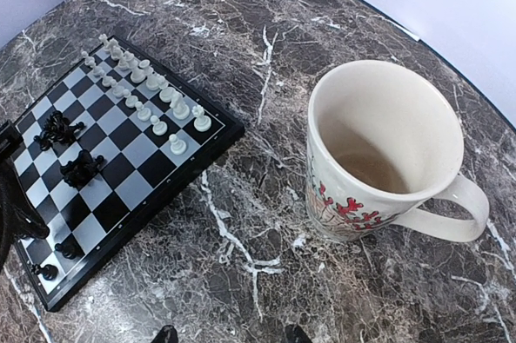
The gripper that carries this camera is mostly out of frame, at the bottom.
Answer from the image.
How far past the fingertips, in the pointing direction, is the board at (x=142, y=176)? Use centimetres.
20.5 cm

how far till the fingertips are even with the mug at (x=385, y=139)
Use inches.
5.6 in

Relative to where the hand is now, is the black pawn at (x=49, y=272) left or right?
left

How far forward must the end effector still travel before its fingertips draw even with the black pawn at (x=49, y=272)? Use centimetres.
13.2 cm

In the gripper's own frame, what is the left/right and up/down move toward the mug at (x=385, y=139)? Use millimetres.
120 mm to the right, 32 mm up

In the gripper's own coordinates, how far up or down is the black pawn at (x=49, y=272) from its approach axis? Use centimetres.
10.0 cm down

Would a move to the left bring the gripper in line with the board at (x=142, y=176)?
yes

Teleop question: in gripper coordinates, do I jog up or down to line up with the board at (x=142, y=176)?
down

